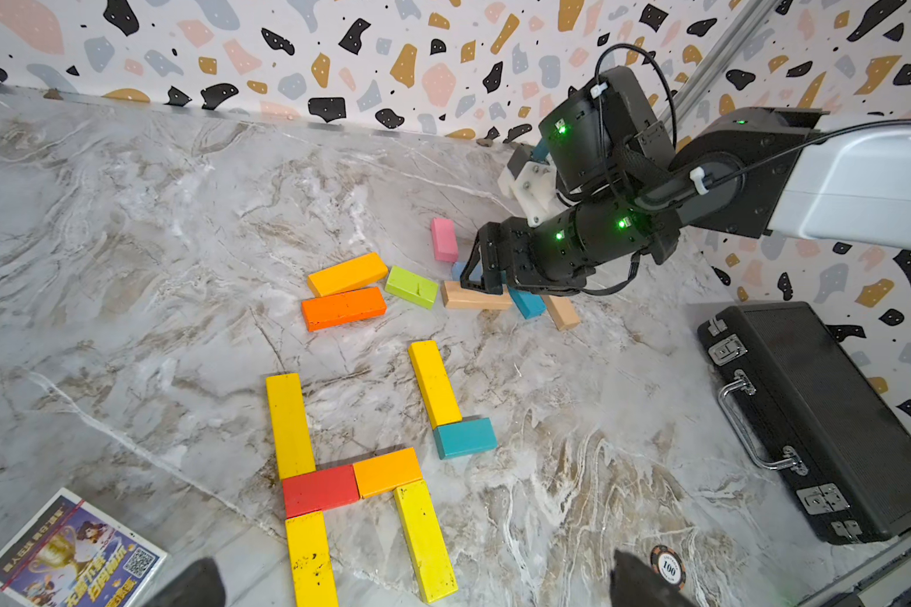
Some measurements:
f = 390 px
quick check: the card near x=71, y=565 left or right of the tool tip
Left.
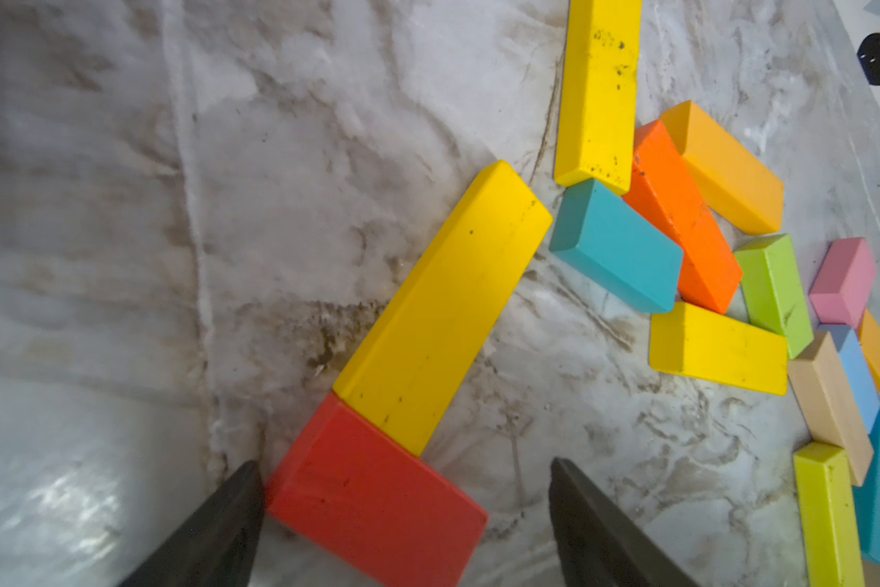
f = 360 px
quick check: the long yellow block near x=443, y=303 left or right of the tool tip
Right.
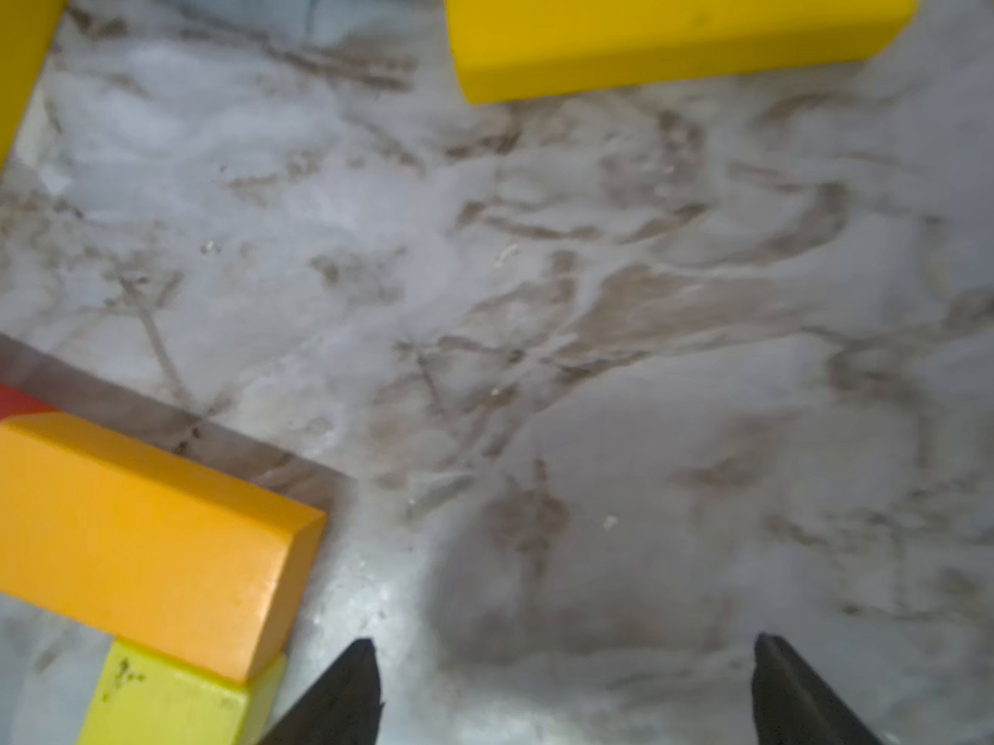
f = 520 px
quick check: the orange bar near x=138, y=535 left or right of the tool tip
Left.
